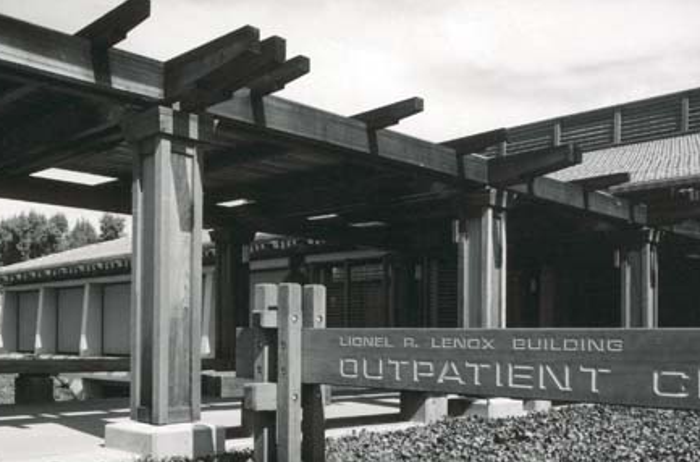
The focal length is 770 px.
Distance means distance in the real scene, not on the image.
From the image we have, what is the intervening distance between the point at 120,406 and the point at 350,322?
9746 mm

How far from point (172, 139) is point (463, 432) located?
4252 millimetres

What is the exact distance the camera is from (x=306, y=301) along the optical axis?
5773 millimetres

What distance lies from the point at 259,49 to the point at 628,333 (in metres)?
3.69

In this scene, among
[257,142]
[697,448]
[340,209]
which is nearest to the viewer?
[697,448]

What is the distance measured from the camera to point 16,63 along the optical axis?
6.04 meters

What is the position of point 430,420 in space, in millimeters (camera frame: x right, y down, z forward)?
(959, 2276, 9248)

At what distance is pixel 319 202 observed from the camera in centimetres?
1210

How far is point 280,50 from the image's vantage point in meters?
6.43

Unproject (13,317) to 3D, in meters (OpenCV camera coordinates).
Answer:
(-14.30, 3.62, 31.40)

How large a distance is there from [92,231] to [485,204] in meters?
55.1

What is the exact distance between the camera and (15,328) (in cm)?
3121

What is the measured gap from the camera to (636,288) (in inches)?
545

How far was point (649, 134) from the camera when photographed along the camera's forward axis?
23459mm

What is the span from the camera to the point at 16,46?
19.9ft

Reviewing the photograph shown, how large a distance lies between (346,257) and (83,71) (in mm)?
13549

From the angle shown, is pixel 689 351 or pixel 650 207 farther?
pixel 650 207

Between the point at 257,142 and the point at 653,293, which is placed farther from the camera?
the point at 653,293

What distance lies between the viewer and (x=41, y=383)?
37.2 ft

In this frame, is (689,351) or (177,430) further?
(177,430)

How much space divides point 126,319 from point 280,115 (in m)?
17.7

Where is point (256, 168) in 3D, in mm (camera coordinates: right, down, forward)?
(-1267, -826, 10400)

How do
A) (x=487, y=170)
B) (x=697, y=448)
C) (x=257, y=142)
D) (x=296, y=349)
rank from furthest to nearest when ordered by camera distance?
(x=487, y=170) > (x=257, y=142) > (x=697, y=448) > (x=296, y=349)
